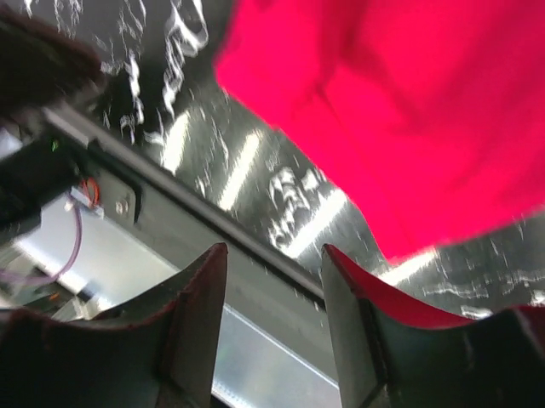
The side of the gripper that the red cloth at x=411, y=98 is on is the right.
The fingertips would draw even with the red cloth at x=411, y=98 after a forward move of 64 mm.
